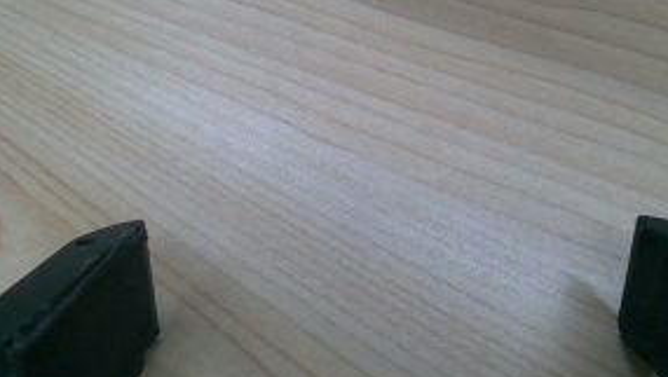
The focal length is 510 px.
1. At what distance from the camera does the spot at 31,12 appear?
14.2 centimetres.
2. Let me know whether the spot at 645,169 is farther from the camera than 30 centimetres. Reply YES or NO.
NO.
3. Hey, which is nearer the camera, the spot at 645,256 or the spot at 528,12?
The spot at 645,256.
